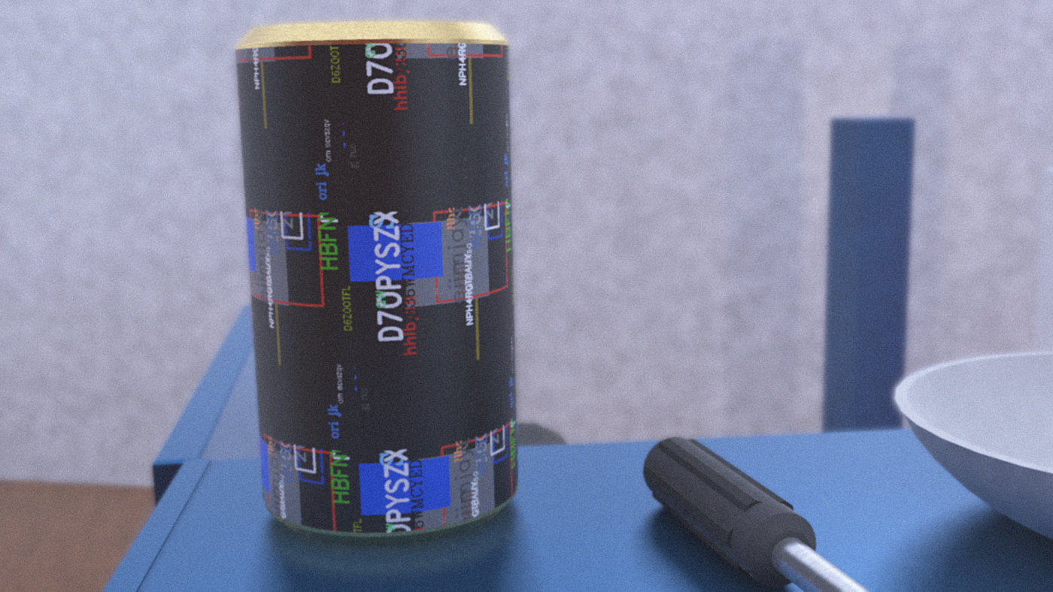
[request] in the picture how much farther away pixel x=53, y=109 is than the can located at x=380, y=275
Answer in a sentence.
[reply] Pixel x=53, y=109 sits 12.6 feet further back.
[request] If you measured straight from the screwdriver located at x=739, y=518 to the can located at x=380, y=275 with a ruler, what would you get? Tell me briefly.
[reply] Approximately 0.3 feet.
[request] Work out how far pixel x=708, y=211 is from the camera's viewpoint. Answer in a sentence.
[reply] The camera is 12.3 feet from pixel x=708, y=211.
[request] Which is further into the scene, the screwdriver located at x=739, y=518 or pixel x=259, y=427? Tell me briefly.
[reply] Pixel x=259, y=427, I'd say.
